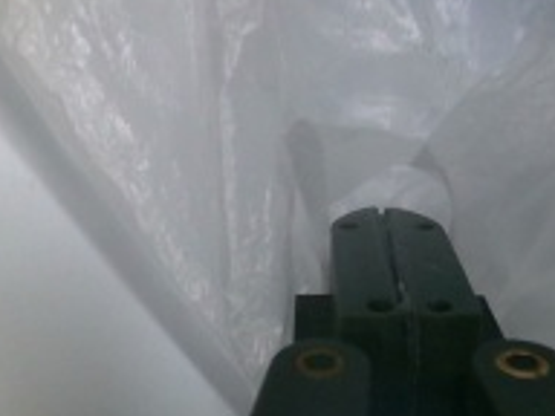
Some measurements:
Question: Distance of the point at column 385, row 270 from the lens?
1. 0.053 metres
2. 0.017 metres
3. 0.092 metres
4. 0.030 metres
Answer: 3

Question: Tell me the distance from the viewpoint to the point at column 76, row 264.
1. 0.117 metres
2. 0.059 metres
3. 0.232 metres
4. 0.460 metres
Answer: 1

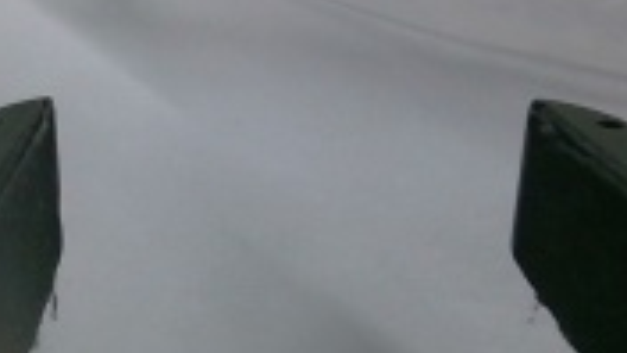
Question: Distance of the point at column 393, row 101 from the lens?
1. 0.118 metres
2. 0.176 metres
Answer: 2

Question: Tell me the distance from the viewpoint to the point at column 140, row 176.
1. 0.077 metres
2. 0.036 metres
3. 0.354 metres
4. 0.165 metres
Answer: 4

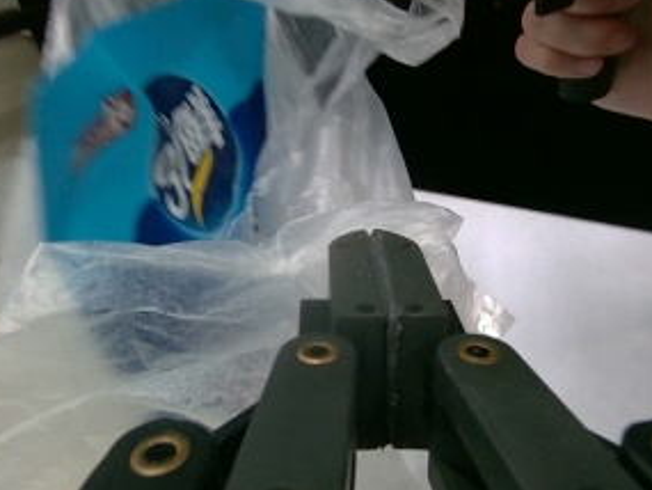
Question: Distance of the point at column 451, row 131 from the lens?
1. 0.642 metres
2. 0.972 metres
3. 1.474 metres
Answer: 2

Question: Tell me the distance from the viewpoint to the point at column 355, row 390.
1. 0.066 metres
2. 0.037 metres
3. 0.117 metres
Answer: 1

